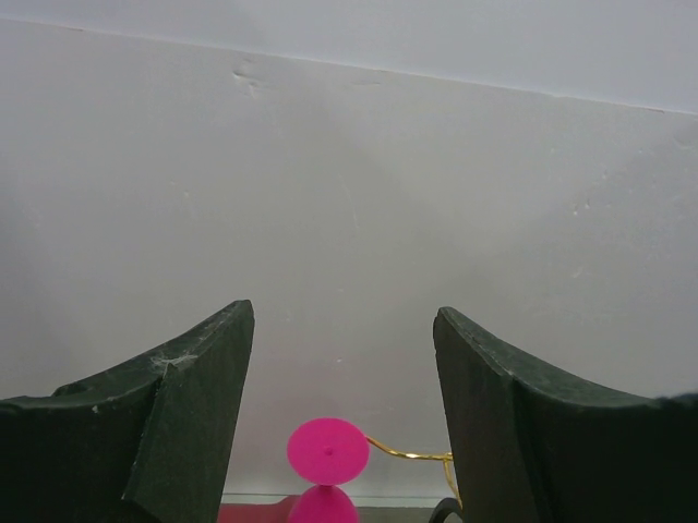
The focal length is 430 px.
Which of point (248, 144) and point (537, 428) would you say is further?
point (248, 144)

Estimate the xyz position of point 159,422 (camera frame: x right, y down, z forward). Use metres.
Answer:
(-0.034, 0.028, 0.076)

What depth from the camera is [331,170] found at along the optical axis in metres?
0.46

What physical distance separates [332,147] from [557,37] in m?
0.25

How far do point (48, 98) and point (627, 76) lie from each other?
0.59 meters

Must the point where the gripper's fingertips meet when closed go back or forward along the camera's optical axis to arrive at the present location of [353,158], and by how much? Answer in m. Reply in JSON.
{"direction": "forward", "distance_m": 0.310}

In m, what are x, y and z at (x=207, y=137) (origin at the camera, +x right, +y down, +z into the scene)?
(-0.147, -0.130, 0.440)

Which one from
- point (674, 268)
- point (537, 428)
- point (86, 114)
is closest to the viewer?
point (537, 428)

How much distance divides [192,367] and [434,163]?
41.7 cm

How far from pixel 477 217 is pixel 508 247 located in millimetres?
57

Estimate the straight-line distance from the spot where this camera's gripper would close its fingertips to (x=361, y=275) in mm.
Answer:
362

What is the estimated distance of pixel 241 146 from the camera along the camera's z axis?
44.6cm

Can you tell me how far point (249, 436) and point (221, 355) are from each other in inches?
21.13

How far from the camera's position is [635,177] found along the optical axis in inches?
19.06

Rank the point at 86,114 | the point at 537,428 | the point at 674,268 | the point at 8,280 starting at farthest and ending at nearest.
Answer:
the point at 674,268
the point at 8,280
the point at 86,114
the point at 537,428

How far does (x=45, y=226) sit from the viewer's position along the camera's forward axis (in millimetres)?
461

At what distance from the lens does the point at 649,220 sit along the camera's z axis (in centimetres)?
50.5

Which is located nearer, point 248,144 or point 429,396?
point 248,144

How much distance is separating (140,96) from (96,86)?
4.1cm

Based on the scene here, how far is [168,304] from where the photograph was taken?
0.51 meters

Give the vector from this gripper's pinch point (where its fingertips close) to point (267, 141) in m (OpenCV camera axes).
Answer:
(-0.083, -0.145, 0.296)

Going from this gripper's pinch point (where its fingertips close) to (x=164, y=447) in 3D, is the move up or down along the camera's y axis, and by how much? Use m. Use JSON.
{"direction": "down", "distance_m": 0.017}

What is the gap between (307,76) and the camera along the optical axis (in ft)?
1.40

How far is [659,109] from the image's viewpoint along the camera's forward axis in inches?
18.04

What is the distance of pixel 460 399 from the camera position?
0.376 ft

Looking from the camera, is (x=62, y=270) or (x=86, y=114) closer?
(x=86, y=114)

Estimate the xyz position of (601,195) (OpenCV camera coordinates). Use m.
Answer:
(0.292, -0.079, 0.491)
